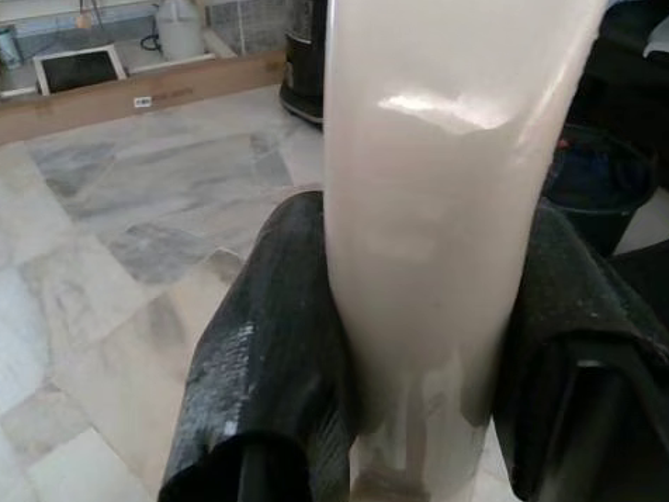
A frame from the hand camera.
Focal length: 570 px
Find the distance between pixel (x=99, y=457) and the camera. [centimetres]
Looks like 88 cm.
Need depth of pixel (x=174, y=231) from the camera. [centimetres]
Somewhere near 127 cm.
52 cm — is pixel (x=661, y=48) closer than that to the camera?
No.
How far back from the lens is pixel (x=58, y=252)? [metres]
1.22 m from the camera.
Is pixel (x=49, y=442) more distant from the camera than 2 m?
No.
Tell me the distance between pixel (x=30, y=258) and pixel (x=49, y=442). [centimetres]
About 47 cm.
